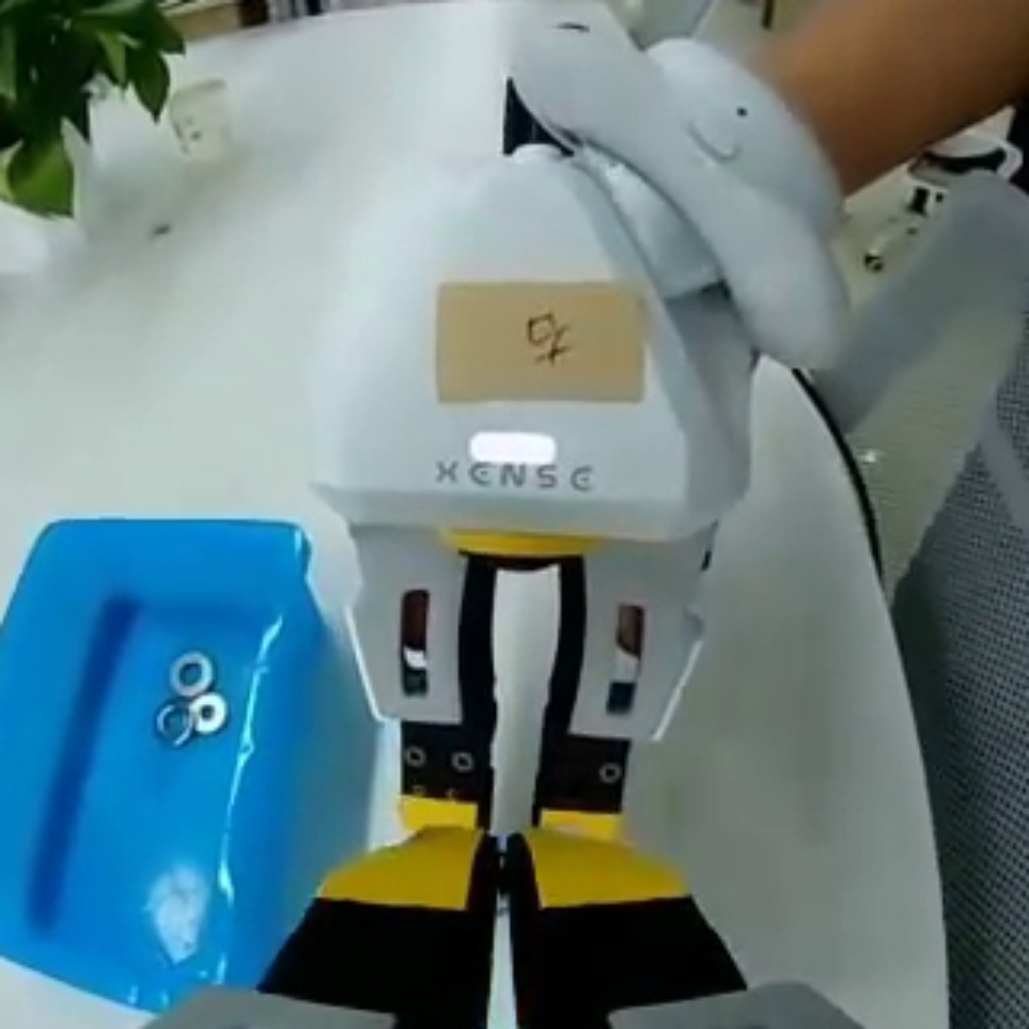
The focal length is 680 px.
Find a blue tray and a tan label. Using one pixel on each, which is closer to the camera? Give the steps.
Blue tray: pixel (139, 867), depth ≈ 19.9 cm
Tan label: pixel (508, 338), depth ≈ 8.4 cm
Comparison: 8.4 < 19.9
Answer: tan label
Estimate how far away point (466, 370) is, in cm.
8.5
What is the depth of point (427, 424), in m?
0.09
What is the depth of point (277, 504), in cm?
30.6
